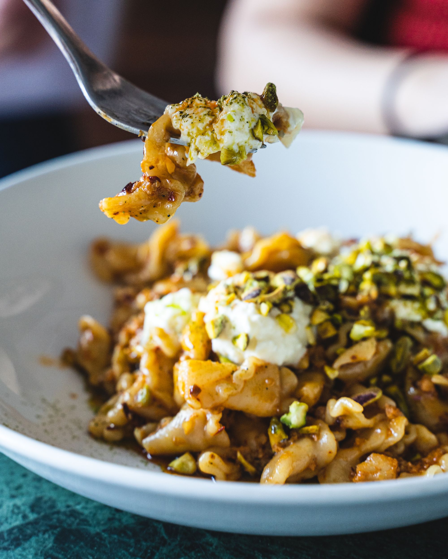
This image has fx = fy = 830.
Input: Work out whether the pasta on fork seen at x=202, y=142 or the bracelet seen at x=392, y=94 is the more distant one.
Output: the bracelet
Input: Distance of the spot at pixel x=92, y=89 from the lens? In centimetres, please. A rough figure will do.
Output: 34 cm
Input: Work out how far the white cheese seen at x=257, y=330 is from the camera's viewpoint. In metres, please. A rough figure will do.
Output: 0.34 m
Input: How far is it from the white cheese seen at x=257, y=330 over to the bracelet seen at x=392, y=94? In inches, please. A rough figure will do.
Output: 13 in
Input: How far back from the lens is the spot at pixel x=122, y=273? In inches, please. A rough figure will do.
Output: 18 in
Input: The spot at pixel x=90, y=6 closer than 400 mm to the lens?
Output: no
